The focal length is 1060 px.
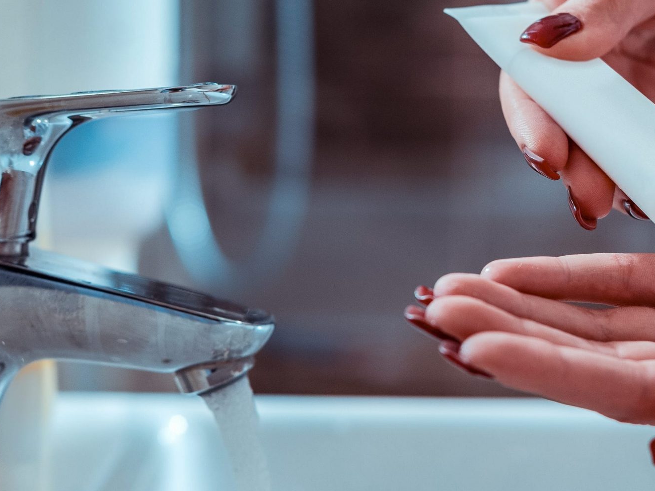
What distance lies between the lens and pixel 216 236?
55.4 inches

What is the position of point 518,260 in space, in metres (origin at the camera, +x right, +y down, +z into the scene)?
(0.06, 0.00, 0.34)

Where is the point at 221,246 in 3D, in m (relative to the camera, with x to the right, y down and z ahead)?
(-0.14, 0.00, 1.41)

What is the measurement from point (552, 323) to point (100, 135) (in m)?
0.37

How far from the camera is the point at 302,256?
1.40m

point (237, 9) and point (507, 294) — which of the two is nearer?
point (507, 294)

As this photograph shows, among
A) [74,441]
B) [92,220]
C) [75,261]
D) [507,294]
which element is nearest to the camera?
[507,294]

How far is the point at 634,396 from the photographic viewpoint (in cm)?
27

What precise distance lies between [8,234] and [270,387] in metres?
0.98

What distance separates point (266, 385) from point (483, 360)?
3.53 ft

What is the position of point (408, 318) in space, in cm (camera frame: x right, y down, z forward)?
(2, 2, 29)

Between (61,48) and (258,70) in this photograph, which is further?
(258,70)

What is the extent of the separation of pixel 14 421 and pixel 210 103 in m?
0.23

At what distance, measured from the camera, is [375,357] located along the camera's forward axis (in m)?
1.39

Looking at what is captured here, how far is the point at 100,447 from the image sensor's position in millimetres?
527

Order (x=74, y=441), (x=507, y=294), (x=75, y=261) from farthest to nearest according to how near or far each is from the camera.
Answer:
(x=74, y=441), (x=75, y=261), (x=507, y=294)

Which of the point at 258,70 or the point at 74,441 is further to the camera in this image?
the point at 258,70

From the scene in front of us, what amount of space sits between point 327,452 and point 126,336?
8.8 inches

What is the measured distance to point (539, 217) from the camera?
138cm

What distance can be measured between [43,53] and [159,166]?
7.2 inches

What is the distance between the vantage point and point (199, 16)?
1.36 m

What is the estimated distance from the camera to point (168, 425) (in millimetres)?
551

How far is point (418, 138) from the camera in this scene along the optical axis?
1.38m
